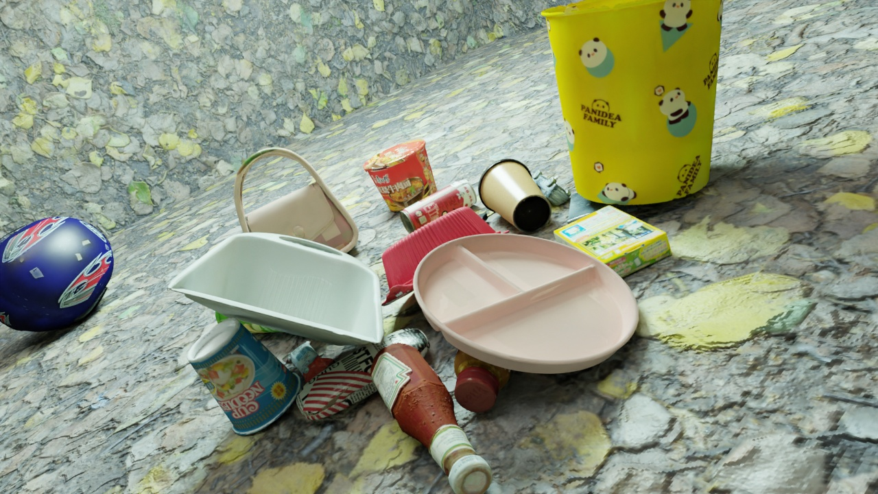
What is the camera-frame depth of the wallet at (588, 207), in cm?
92.0
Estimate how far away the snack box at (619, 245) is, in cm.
78.1
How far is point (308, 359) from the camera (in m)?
0.79
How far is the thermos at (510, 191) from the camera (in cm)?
97.7
